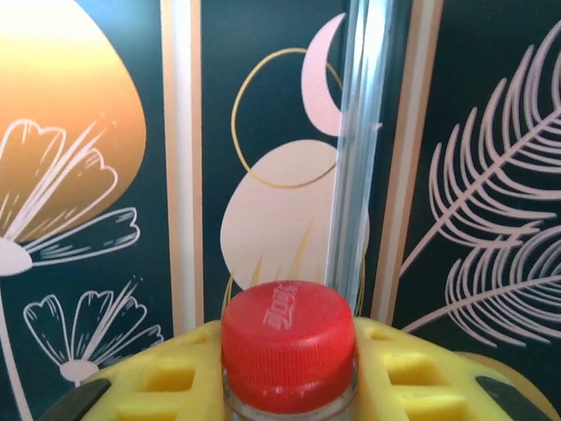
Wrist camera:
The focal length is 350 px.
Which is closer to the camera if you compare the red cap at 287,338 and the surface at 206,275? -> The red cap at 287,338.
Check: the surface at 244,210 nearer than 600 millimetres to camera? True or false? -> True.
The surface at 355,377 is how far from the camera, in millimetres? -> About 87 millimetres.
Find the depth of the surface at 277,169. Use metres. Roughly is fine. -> About 0.48 metres.
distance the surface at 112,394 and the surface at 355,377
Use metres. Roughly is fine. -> About 0.06 metres.
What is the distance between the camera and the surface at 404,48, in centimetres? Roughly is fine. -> About 45 centimetres.
